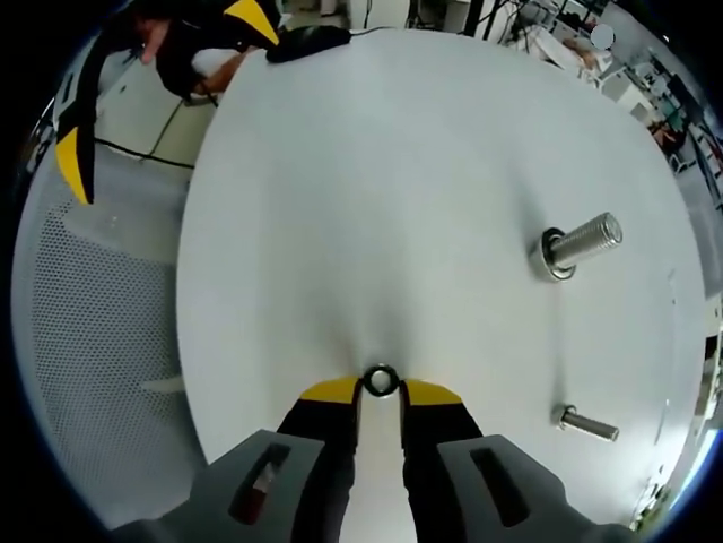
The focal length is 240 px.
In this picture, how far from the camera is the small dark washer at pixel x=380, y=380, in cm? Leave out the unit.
12.0
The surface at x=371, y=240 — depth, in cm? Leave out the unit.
13.7
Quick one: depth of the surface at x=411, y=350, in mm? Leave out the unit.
124
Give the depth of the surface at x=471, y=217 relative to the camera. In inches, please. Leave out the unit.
5.5
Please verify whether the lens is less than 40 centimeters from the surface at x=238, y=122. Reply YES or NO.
YES
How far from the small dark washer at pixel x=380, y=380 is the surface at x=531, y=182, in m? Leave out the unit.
0.179
